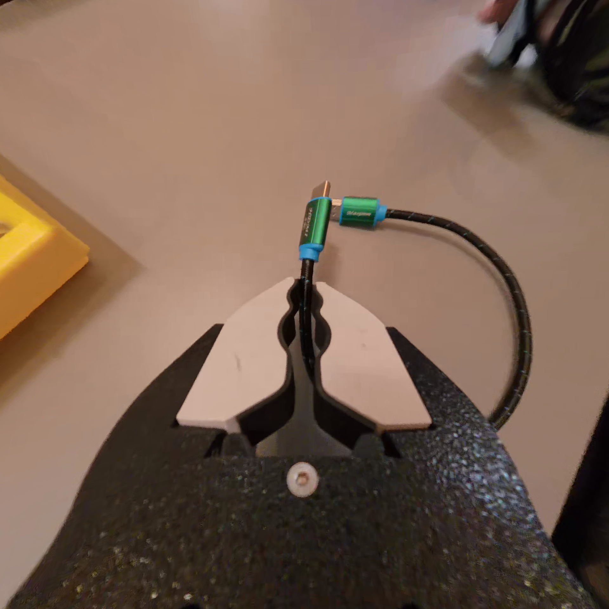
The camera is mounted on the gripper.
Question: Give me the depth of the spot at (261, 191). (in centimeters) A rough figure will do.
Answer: Looks like 20cm.

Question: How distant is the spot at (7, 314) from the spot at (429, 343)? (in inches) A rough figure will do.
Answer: 10in

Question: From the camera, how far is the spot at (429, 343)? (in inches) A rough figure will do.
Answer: I'd estimate 7in.

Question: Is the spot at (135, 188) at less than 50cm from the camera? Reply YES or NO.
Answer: YES

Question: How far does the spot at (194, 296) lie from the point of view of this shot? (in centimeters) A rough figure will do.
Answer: 17cm or so.

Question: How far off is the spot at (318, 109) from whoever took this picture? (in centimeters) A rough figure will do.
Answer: Approximately 23cm.

